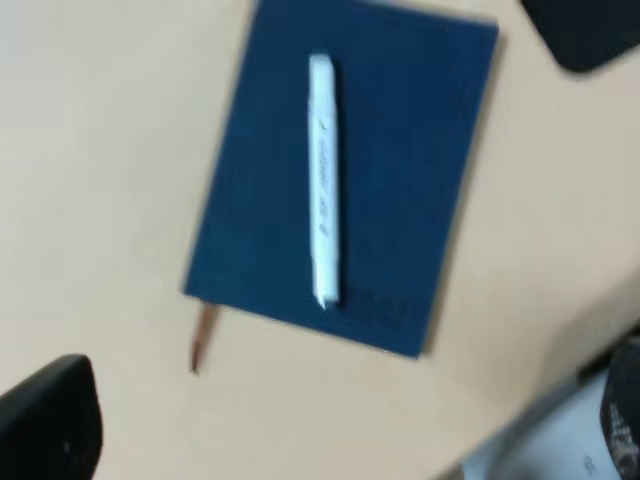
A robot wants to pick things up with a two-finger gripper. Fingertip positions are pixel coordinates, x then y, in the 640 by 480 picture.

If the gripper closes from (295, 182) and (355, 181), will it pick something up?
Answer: Yes

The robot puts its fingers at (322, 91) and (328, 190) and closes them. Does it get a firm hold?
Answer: No

